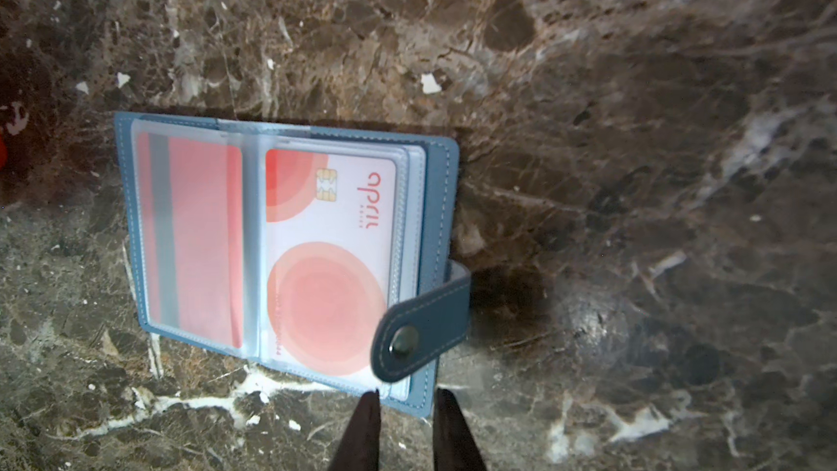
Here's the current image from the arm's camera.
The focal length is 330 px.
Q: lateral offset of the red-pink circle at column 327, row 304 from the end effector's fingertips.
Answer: left: 29 millimeters
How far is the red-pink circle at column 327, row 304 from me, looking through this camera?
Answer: around 133 millimeters
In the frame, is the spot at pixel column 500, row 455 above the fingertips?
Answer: no
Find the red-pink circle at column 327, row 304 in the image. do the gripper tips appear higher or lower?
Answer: lower
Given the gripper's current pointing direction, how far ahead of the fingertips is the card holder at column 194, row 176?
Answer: around 72 millimeters
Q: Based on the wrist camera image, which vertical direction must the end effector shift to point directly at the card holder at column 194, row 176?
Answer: up
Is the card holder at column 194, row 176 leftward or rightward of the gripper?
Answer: left
